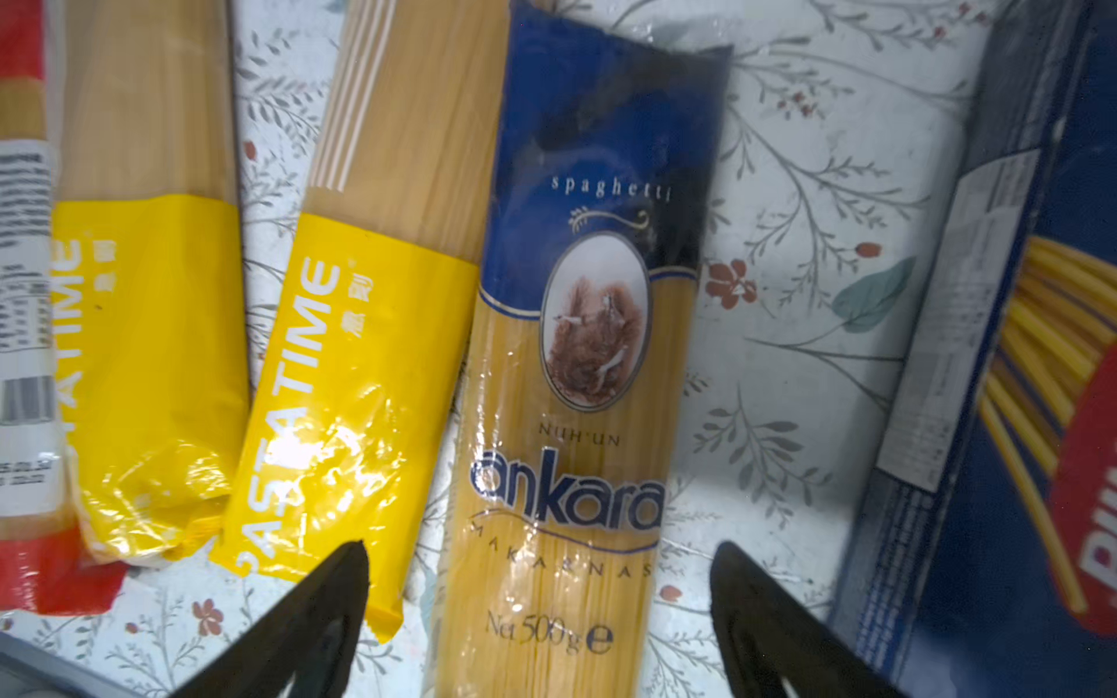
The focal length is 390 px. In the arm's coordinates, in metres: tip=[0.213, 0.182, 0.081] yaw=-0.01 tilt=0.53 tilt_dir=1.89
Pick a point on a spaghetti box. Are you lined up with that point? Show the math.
Spaghetti box: at (975, 604)
Going straight down, the gripper lands at: (555, 502)
Error right in the picture ≈ 0.118 m
Error up in the picture ≈ -0.018 m
Picture right, in the arm's axes = (cos(yaw), sin(yaw)) = (cos(-0.01), sin(-0.01)) = (1.000, -0.010)
Picture up, in the arm's axes = (-sin(yaw), cos(yaw)) = (0.010, 1.000)
Move = error right · picture right + error up · picture up = 0.118 · (1.000, -0.010) + (-0.018) · (0.010, 1.000) = (0.118, -0.019) m
New position = tip + move = (0.213, 0.182) + (0.118, -0.019) = (0.331, 0.163) m
Distance to move = √(0.118² + (-0.019)²) = 0.120 m
Lined up (within 0.02 m)? 0.120 ≥ 0.02, so no
